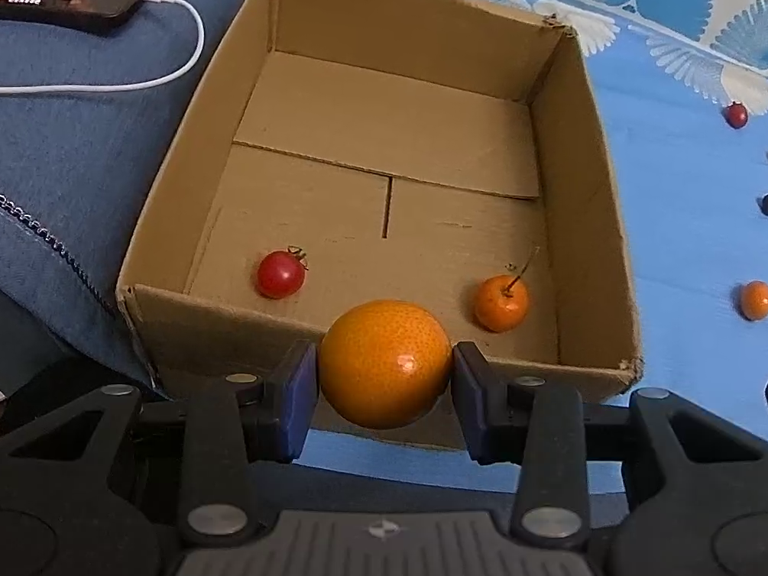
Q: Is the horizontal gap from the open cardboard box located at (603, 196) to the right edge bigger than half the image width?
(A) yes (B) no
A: B
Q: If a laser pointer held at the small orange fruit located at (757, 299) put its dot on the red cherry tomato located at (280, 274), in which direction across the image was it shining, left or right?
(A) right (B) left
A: B
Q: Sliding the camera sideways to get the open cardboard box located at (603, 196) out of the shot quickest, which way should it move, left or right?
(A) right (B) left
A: B
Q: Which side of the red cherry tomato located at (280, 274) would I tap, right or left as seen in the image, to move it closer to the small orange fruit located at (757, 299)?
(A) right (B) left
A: B
